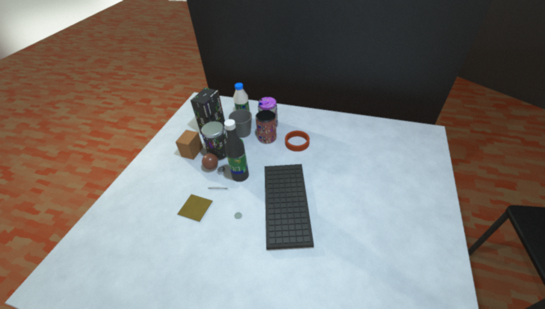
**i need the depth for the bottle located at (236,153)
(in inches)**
33.0 in from the camera.

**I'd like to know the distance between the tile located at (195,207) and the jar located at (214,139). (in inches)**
The distance is about 9.2 in.

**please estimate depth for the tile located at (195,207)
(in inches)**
That's 34.1 in.

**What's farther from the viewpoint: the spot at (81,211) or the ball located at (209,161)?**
The spot at (81,211) is farther.

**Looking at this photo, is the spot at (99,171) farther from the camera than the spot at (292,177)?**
Yes.

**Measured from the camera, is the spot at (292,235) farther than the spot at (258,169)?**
No.

